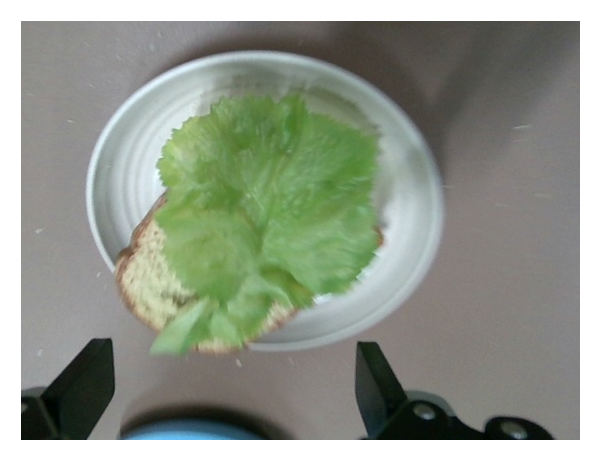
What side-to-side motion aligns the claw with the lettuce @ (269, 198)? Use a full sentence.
The left/right displacement of the lettuce @ (269, 198) relative to the tool tip is 1.2 cm right.
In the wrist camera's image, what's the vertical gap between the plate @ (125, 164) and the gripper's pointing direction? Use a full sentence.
To line the gripper up with the plate @ (125, 164) in its own frame, it must move 7.0 cm up.
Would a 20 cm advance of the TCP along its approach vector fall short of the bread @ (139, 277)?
no
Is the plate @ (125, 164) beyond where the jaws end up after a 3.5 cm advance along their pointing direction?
yes
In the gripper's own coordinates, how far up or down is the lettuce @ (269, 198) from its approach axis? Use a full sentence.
In gripper coordinates, the vertical delta from the gripper's pointing axis to the lettuce @ (269, 198) is 5.7 cm up.
